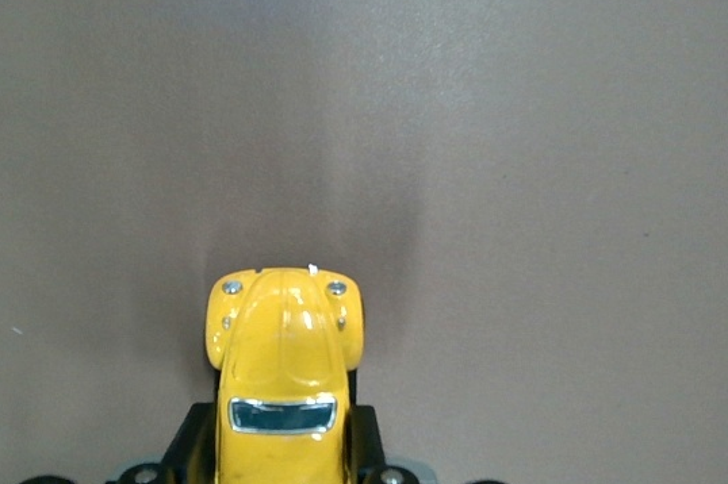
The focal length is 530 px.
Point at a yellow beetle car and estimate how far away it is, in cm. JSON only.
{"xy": [284, 329], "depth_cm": 14.2}
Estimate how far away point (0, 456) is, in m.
0.171
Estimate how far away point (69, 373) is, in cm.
16.9
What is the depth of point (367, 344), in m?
0.170
